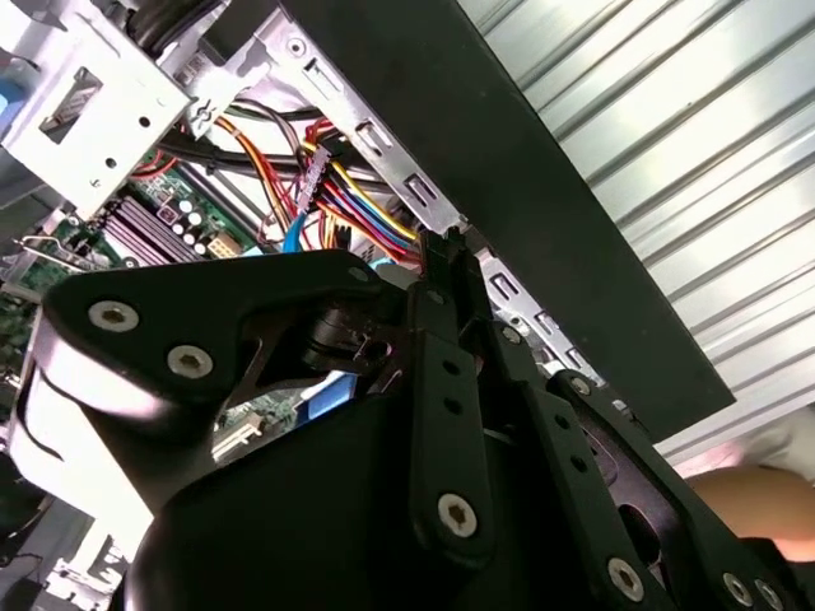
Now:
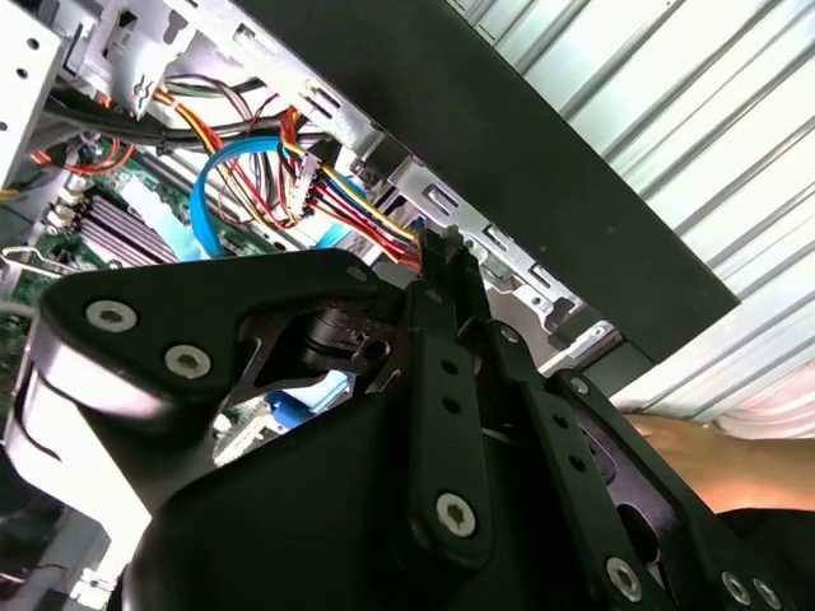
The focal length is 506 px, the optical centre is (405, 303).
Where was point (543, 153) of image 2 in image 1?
[602, 263]
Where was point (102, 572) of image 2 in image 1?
[75, 563]
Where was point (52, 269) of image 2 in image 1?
[64, 258]
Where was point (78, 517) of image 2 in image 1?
[58, 507]
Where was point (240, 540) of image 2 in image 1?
on the gripper
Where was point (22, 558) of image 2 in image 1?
[5, 546]
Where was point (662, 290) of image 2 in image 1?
[675, 383]
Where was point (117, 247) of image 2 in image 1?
[137, 246]
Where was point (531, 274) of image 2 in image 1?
[567, 355]
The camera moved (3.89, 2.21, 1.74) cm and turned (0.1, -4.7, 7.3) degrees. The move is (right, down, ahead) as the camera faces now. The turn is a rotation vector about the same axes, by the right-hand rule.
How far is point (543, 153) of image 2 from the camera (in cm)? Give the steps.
Same point in image 1: (602, 263)
Lens distortion: small
Without the rotation = (602, 263) rotated by (-0.1, 4.7, -7.3) degrees = (644, 234)
Parallax in x = 644 - 543 = 101 px
Pixels from centre = 644 - 405 = 239 px
Depth = (focal length * move right - pixels from centre * move ahead) / parallax = (506 * 3.89 - 239 * 1.74) / 101 = (1968.34 - 415.86) / 101 = 1552.48 / 101 = 15.4 cm
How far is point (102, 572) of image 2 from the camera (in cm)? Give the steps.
Same point in image 1: (75, 563)
Lens distortion: small
Without the rotation = (75, 563) rotated by (-0.1, 4.7, -7.3) degrees = (164, 588)
Parallax in x = 164 - 102 = 62 px
Pixels from centre = 164 - 405 = -241 px
Depth = (focal length * move right - pixels from centre * move ahead) / parallax = (506 * 3.89 - (-241) * 1.74) / 62 = (1968.34 - (-419.34)) / 62 = 2387.68 / 62 = 38.5 cm
